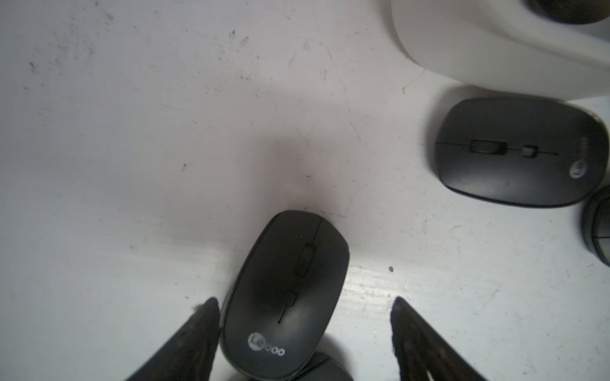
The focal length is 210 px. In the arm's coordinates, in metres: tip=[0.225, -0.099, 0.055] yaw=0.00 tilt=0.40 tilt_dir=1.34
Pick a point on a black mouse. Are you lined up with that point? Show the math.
Black mouse: pixel (284, 296)
Spot straight below the gripper: (300, 283)
Gap right in the picture ~ -0.009 m
Gap up in the picture ~ -0.006 m
Picture right, in the arm's axes = (cos(yaw), sin(yaw)) = (cos(0.00), sin(0.00)) = (1.000, 0.000)
Picture up, in the arm's axes = (-sin(yaw), cos(yaw)) = (0.000, 1.000)
Move = gap right * picture right + gap up * picture up = -0.009 * (1.000, 0.000) + (-0.006) * (0.000, 1.000) = (-0.009, -0.006) m
Target = tip + move = (0.225, -0.099) + (-0.009, -0.006) = (0.216, -0.105) m
Distance to move = sqrt((-0.009)**2 + (-0.006)**2) = 0.011 m
Lined up (within 0.02 m)? 0.011 < 0.02, so yes
